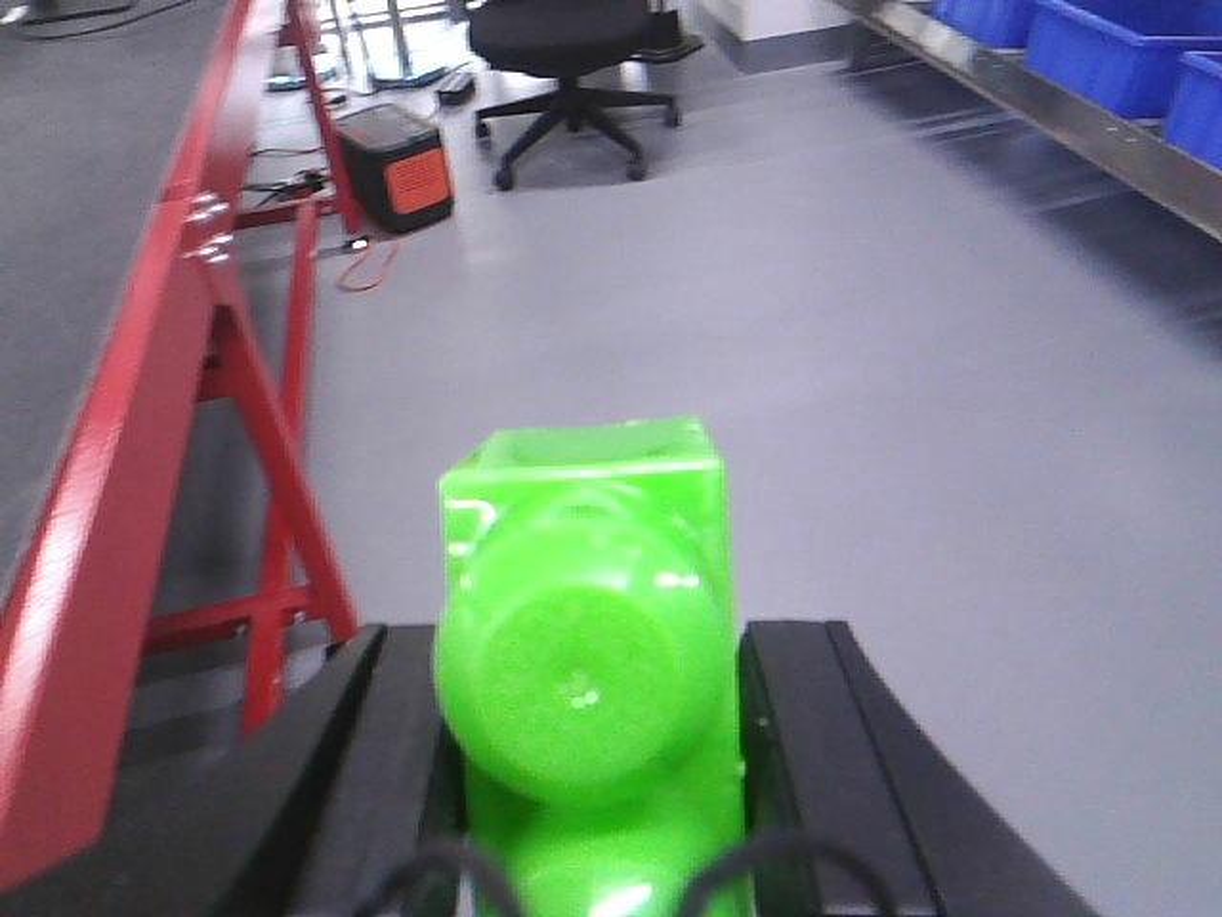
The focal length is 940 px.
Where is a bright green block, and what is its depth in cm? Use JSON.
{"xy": [583, 612], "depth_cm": 8.6}
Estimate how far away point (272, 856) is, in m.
0.08
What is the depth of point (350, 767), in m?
0.09
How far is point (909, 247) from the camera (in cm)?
225.3
